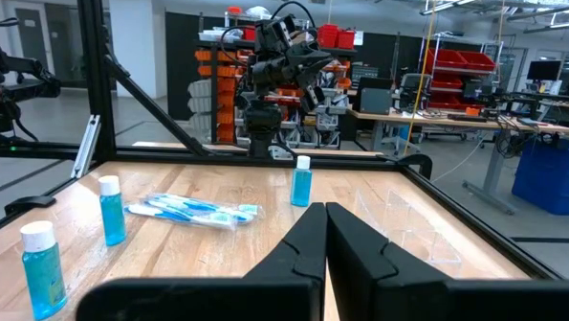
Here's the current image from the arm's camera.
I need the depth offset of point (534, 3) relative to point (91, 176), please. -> roughly 12.5 feet
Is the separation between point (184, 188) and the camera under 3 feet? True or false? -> true
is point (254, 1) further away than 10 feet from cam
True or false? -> true
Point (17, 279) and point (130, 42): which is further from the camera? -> point (130, 42)
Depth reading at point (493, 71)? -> roughly 14.2 feet
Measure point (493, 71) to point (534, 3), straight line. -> roughly 4.2 feet
